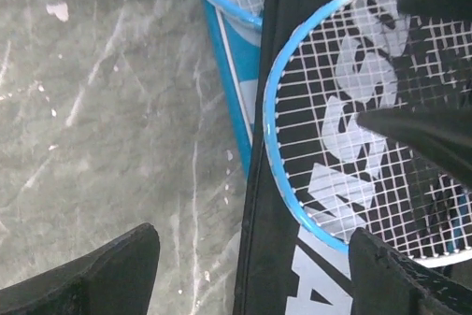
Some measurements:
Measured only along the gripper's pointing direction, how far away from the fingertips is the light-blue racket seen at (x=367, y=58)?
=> ~15.9 centimeters
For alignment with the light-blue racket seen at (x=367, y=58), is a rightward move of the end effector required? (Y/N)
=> Y
